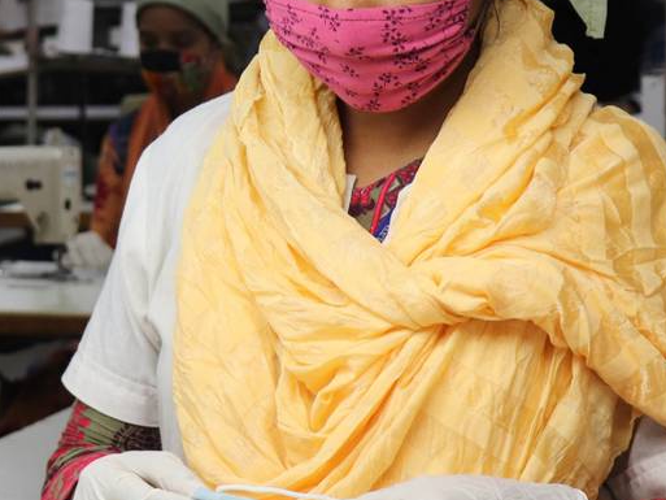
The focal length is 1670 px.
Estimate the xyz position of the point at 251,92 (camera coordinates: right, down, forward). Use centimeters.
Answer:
(-8, -15, 154)

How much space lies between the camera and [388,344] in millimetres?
1326

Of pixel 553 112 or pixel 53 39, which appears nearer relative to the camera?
pixel 553 112

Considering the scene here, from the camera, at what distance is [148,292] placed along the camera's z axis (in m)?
1.53

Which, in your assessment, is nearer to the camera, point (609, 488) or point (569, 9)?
point (609, 488)

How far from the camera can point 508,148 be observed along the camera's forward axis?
1409 millimetres

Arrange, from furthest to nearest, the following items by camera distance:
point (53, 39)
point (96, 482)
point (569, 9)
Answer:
point (53, 39) > point (569, 9) > point (96, 482)

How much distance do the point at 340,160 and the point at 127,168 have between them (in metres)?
3.10

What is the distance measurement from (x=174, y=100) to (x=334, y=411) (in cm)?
310

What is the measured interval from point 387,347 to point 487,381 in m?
0.08

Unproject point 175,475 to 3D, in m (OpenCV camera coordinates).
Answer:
(-0.12, 0.17, 1.27)

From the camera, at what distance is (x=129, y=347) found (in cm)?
153

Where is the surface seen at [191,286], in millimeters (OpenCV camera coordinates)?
(-122, 31, 1438)

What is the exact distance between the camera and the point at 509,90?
4.77 feet

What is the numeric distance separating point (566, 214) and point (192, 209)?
332 mm

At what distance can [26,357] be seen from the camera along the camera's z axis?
4373mm

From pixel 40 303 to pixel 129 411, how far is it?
232cm

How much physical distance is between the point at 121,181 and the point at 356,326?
3.27m

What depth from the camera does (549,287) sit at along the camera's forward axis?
1328 mm

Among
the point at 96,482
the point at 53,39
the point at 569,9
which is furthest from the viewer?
the point at 53,39

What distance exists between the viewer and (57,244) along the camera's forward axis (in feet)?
13.6

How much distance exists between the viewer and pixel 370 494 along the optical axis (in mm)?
1191
